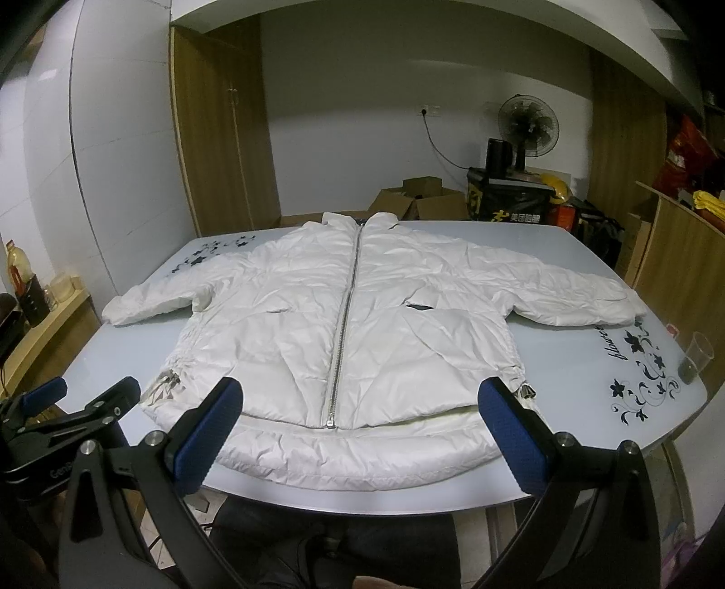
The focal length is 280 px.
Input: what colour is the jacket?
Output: the jacket is white.
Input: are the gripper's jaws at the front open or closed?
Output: they're open.
Input: which is deeper the standing fan @ x=528, y=125 or the point at x=331, y=98
Output: the point at x=331, y=98
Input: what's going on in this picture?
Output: a puffy zip-up jacket is laid out flat on a table with robot grippers in front of it, and there are some boxes and a fan at the back.
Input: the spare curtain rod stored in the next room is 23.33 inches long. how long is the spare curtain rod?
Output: 23.33 inches
